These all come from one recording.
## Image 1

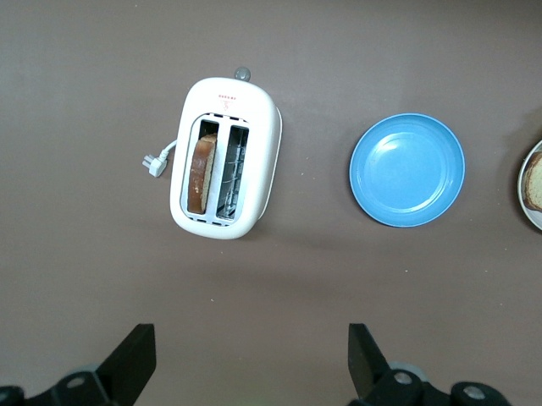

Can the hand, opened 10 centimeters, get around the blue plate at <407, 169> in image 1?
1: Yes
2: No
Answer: 2
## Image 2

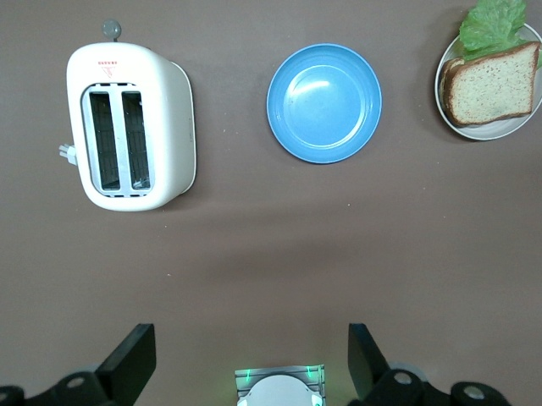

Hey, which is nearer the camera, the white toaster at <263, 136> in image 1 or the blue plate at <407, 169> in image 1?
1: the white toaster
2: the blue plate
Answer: 1
